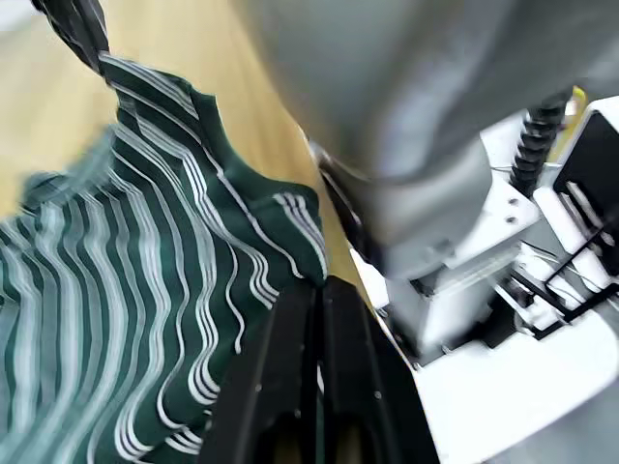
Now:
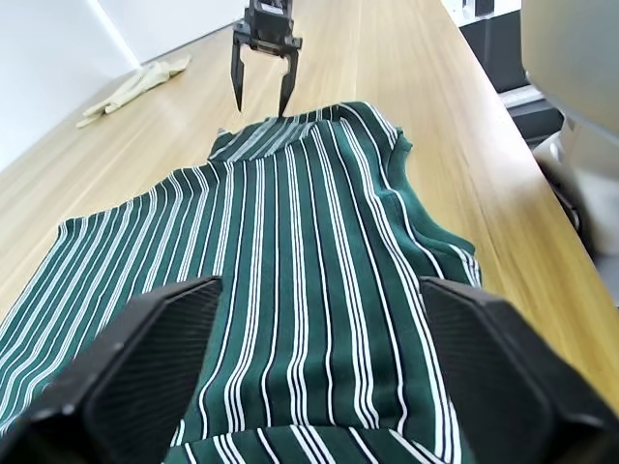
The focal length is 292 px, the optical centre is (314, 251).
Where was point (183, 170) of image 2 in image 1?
out of view
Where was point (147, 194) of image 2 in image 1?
out of view
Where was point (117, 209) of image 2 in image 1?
out of view
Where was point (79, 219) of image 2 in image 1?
out of view
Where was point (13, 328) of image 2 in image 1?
out of view
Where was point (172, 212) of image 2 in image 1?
out of view
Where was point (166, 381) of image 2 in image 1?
on the gripper
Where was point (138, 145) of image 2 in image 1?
out of view
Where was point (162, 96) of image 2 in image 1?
out of view
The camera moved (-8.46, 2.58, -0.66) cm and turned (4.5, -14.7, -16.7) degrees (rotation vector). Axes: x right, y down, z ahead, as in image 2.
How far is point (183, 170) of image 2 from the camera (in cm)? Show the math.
Same point in image 1: out of view, so can't triangulate
Depth ≈ 34.7 cm
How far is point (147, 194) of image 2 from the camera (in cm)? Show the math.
Same point in image 1: out of view, so can't triangulate
Depth ≈ 36.2 cm
